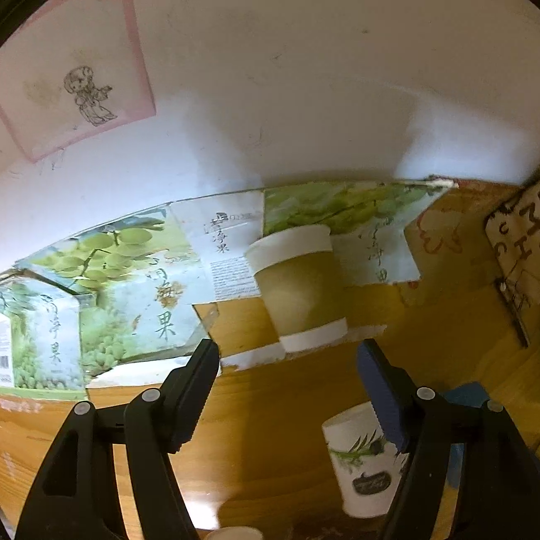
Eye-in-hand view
Question: For my lab report, what is the width of the brown-sleeved white paper cup seen at 295,267 (cm)? No need to be exact. Just the number.
Answer: 6

Question: Compute the depth of the brown-sleeved white paper cup seen at 295,267 in camera coordinates. I need it in cm. No need to be exact. Just the number.
Answer: 18

Question: how long is the brown-sleeved white paper cup seen at 295,267 actually, not in the image
I need it in cm. No need to be exact. Just the number.
Answer: 9

Question: How far do you reckon the leaf-print cup seen at 369,464 is from the brown-sleeved white paper cup seen at 295,267 (cm)? No need to be exact. Just the number.
Answer: 15

